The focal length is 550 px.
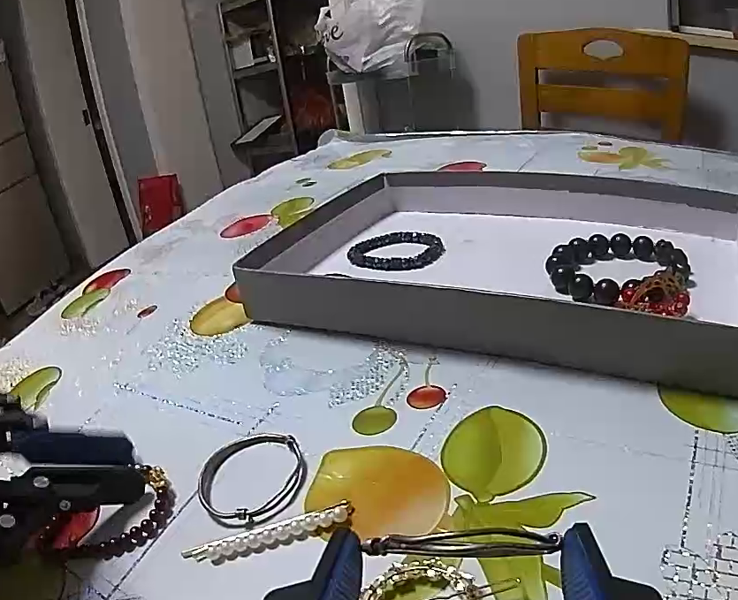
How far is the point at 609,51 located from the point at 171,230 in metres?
1.070

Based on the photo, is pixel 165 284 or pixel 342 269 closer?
pixel 342 269

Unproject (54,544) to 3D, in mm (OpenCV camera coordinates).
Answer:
(-150, 101, 201)

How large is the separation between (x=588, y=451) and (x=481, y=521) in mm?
53

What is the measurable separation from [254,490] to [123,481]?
0.200 feet

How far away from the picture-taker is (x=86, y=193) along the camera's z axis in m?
3.185

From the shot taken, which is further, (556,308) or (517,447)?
(556,308)

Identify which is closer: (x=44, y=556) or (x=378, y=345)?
(x=44, y=556)

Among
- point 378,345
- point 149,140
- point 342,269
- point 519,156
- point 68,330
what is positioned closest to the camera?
point 378,345

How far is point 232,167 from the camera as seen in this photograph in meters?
2.760

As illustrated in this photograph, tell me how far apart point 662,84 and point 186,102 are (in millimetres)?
2112

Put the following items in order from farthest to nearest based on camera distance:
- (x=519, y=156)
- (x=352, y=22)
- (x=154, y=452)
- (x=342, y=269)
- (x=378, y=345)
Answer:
(x=352, y=22) → (x=519, y=156) → (x=342, y=269) → (x=378, y=345) → (x=154, y=452)

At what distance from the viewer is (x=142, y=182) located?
237.6cm

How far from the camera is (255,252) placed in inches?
13.73

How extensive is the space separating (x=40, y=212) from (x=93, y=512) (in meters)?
3.620

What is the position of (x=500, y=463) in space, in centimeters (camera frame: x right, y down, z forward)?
(5.0, 6.2, 19.6)

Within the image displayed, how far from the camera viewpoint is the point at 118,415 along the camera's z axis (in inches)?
11.12

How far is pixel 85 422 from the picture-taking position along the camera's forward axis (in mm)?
284

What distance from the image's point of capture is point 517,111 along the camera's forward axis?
1404 millimetres

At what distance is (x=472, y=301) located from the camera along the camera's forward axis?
24.5cm

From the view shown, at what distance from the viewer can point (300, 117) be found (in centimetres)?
264.2

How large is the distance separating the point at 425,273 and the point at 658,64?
40.84 inches

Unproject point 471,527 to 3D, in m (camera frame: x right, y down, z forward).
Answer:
(0.034, 0.077, 0.172)
